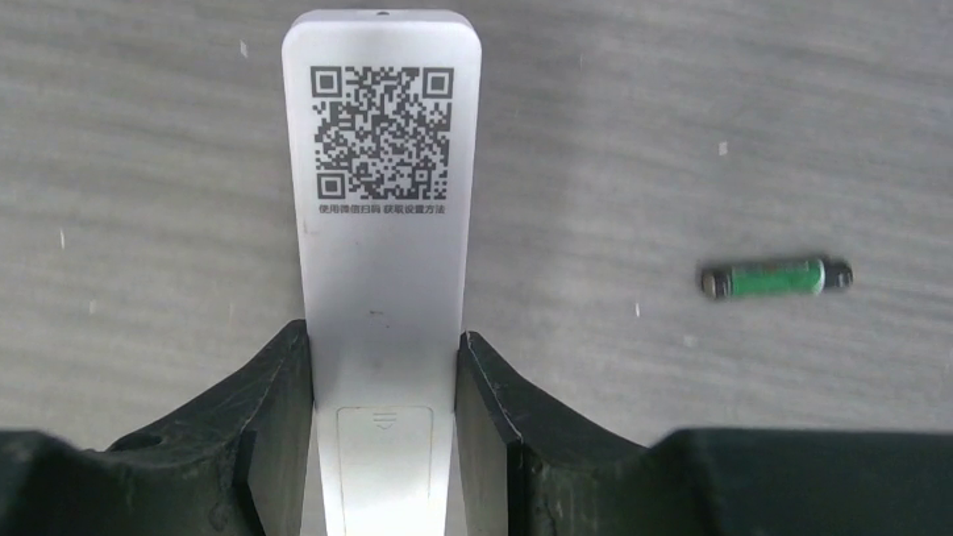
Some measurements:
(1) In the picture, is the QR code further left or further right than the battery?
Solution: left
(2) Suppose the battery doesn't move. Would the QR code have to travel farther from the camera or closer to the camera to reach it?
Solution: farther
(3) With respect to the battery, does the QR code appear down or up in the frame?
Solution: up
